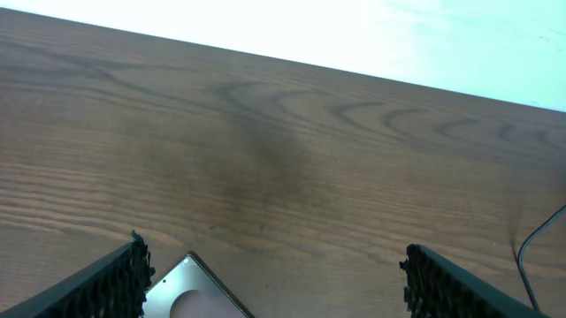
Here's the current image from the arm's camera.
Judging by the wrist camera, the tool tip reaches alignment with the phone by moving down.
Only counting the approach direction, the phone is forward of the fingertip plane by 15 cm.
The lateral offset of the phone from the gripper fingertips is 11 cm to the left.
